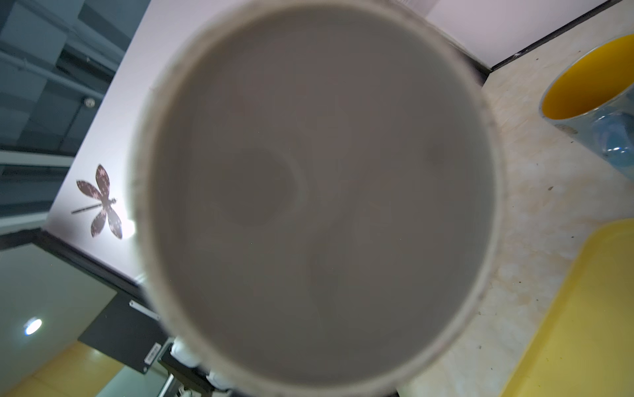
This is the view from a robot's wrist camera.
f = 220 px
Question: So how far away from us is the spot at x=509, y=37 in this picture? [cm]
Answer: Maybe 53.9 centimetres.

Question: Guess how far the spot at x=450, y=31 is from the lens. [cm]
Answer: 61.8 centimetres from the camera.

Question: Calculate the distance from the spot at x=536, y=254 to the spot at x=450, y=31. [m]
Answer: Roughly 0.597 metres.

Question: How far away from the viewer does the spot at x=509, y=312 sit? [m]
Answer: Close to 0.287 metres.

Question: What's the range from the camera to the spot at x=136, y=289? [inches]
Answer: That's 26.1 inches.

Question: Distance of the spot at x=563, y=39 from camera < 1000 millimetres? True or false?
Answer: True

